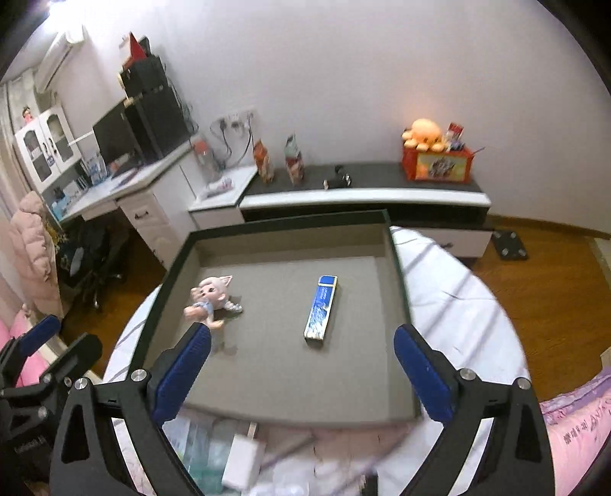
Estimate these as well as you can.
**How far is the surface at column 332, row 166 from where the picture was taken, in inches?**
46.1 inches

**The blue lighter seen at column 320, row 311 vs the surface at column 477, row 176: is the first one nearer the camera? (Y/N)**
Y

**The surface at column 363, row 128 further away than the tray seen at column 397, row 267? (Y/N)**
Y

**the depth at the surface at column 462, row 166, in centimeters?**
83.4 centimeters

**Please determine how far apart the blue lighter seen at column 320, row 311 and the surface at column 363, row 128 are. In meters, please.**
1.104 meters

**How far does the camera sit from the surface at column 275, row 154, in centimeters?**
121.6 centimeters

